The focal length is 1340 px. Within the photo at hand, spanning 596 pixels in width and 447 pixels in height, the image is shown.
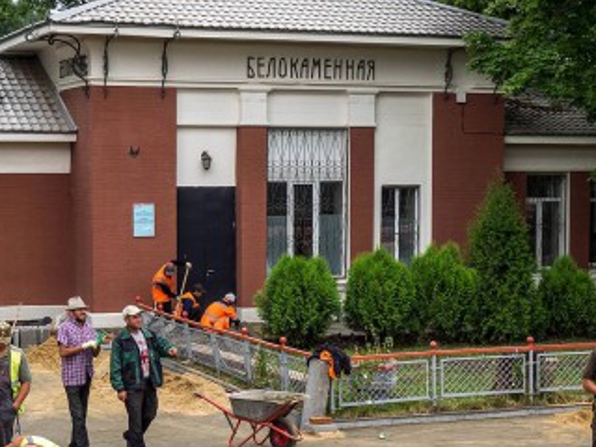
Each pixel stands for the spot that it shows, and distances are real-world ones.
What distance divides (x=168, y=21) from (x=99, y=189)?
3.46m

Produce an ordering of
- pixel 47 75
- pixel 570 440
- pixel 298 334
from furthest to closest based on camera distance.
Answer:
pixel 47 75 > pixel 298 334 > pixel 570 440

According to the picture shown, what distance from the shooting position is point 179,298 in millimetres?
24563

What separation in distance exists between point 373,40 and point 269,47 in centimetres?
207

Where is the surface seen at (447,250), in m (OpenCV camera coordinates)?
(2.81, 0.51, 25.26)

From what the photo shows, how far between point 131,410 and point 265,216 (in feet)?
38.9

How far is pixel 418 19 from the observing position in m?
28.2

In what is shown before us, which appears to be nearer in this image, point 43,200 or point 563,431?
point 563,431

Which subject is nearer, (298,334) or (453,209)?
(298,334)

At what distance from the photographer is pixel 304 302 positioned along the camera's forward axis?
24.0m

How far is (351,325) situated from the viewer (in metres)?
25.0

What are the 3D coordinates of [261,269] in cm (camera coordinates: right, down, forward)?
(-74, 93, 2723)

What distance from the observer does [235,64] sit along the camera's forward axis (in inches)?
1054

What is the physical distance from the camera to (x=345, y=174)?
91.5 ft

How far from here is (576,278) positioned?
26.5 m

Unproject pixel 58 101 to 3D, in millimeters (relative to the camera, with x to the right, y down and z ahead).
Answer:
(-4927, -2509, 27711)

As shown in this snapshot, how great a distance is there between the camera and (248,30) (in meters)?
26.1

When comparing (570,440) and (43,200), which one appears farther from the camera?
(43,200)

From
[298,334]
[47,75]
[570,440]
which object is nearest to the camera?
[570,440]

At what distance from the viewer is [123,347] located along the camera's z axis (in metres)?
15.5

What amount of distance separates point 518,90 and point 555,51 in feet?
3.61

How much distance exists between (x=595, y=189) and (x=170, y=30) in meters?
11.1

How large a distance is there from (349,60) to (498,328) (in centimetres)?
664
